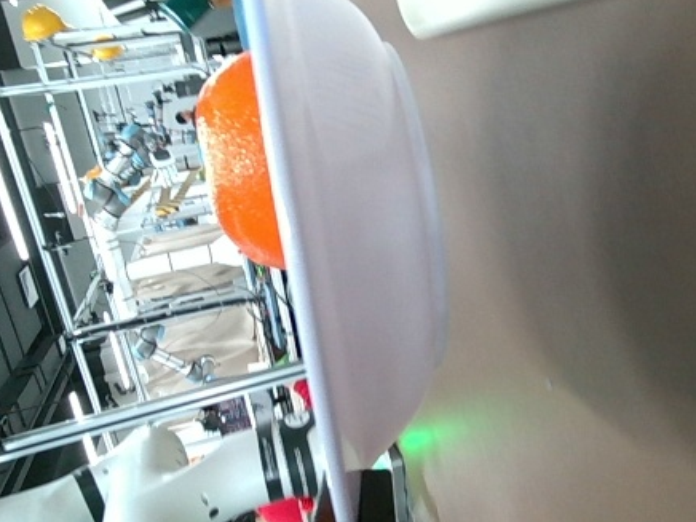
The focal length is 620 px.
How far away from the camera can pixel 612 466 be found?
305 millimetres

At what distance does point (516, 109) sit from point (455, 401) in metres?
0.306

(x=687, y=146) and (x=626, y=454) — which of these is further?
(x=626, y=454)

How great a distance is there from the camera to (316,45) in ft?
0.417

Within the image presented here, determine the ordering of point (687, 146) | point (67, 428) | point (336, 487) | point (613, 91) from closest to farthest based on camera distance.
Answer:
point (336, 487) → point (687, 146) → point (613, 91) → point (67, 428)

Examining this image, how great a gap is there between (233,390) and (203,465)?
72.5cm

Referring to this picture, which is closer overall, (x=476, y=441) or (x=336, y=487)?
(x=336, y=487)

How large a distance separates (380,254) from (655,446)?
20.5 cm

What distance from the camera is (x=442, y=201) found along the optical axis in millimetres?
474

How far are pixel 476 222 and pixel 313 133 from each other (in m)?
0.316

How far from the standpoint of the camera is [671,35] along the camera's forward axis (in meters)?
0.212

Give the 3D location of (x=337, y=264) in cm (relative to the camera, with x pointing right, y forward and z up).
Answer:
(-0.2, 12.1, -0.1)

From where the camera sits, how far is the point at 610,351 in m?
0.286

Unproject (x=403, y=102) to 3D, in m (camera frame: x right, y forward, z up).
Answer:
(0.014, 0.151, 0.038)

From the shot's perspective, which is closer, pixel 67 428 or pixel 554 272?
pixel 554 272

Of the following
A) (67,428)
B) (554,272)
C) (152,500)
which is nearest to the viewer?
(554,272)

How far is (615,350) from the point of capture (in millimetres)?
283

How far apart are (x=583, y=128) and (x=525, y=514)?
0.300 m

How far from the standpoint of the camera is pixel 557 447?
1.196 ft

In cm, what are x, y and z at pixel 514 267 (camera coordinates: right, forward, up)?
(10.3, 37.2, -0.4)

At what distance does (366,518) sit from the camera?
0.131 metres

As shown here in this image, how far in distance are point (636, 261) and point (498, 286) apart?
151mm

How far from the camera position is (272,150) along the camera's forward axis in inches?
4.25
